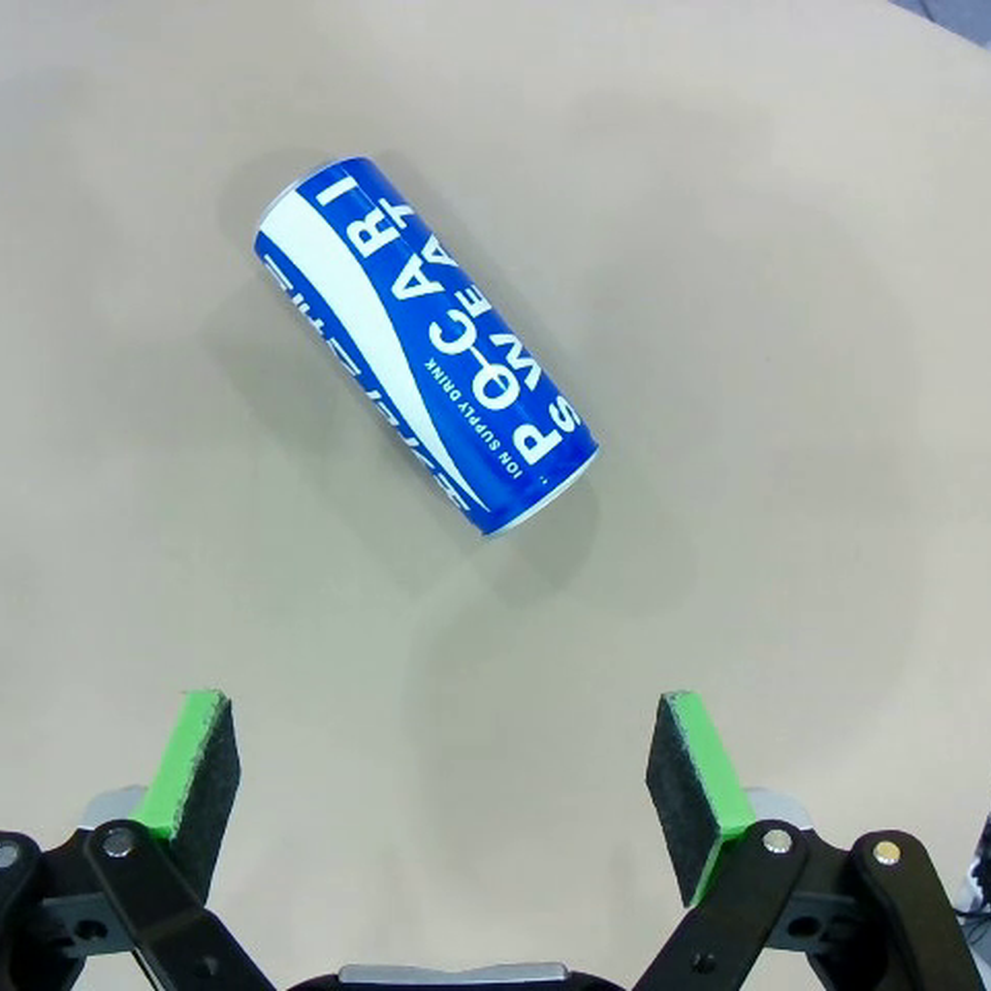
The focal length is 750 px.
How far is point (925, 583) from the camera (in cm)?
29.2
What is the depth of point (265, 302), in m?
0.273
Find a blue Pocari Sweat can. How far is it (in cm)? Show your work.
Pixel: (422, 354)
Opposite edges: (361, 390), (482, 293)
Span in pixels = sqrt((482 - 361)^2 + (390 - 293)^2) = 155 px
True span: about 5.1 cm
Depth = focal length * true span / span in pixels = 750 * 5.1 / 155 = 24.7 cm
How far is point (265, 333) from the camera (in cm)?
27.4
